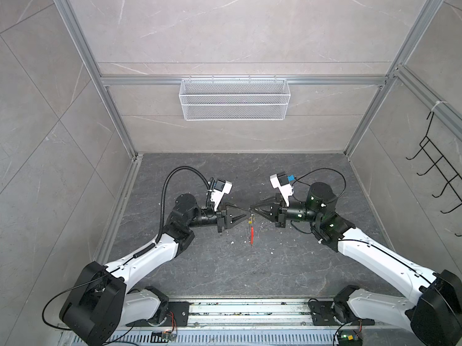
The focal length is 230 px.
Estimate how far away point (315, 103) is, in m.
1.031
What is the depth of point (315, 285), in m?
0.812
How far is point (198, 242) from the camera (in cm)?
91.4
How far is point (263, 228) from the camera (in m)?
0.949
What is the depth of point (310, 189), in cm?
58.6
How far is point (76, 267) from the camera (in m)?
0.436
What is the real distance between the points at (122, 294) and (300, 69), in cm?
94.6
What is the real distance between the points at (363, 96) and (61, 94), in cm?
118.2
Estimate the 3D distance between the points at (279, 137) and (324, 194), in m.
0.661
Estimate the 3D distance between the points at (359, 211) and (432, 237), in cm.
27.1
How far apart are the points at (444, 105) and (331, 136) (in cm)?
49.0
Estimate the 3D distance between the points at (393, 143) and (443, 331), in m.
0.748
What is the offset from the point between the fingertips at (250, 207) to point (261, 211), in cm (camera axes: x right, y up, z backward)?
3.3, -1.2, 0.2
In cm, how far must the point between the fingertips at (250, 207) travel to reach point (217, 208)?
10.0
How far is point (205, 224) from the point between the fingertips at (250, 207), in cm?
14.3
